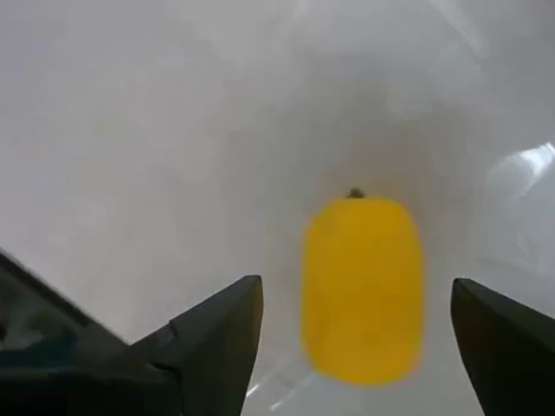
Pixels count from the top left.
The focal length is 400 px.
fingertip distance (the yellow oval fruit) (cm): 1.9
